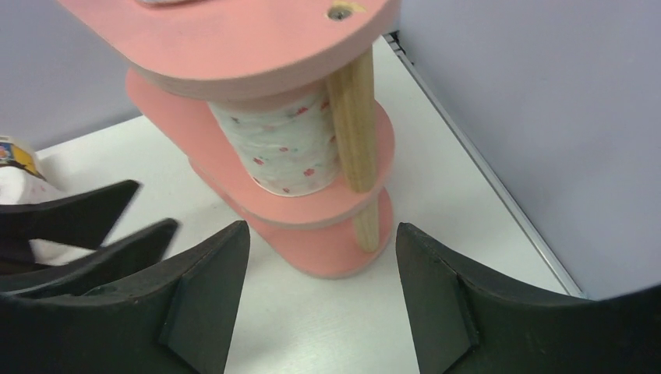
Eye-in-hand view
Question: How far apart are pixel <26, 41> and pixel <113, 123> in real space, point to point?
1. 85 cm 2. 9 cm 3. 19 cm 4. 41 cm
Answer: 3

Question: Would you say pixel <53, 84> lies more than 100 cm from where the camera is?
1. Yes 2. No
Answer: 2

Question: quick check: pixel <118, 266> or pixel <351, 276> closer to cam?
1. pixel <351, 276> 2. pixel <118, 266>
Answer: 2

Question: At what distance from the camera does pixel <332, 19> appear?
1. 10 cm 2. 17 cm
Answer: 2

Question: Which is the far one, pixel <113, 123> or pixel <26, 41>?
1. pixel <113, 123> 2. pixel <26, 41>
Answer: 1

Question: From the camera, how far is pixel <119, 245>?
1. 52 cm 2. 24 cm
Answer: 2

